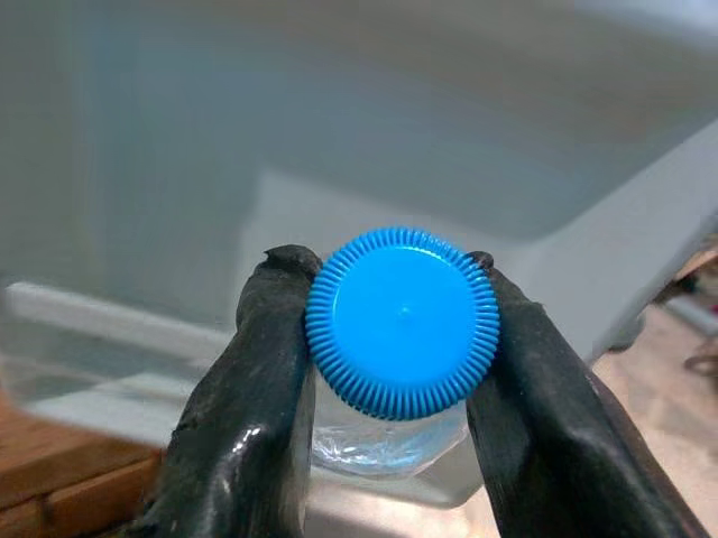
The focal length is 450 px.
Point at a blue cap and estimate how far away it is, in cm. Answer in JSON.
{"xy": [402, 311], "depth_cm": 7.3}
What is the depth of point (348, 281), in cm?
7.3
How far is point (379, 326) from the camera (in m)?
0.072
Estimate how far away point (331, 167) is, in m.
0.268
